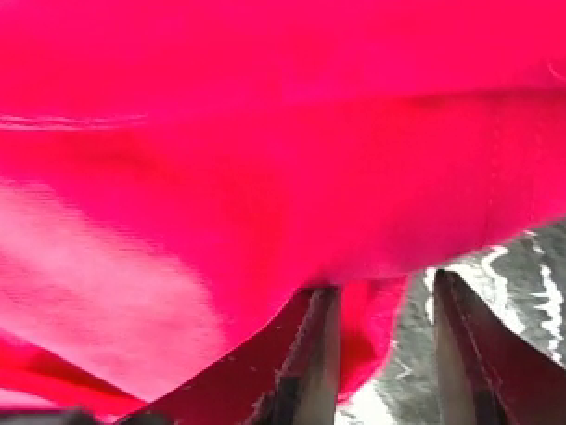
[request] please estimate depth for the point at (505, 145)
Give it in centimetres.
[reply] 12.1 cm.
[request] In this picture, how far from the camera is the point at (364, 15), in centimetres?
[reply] 11.3 cm.
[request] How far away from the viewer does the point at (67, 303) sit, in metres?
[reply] 0.159 m.
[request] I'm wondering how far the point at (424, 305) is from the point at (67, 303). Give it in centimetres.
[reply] 7.8 cm.
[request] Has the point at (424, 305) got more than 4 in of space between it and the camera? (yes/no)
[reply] Yes.
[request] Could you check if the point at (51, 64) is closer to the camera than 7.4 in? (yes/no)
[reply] Yes.
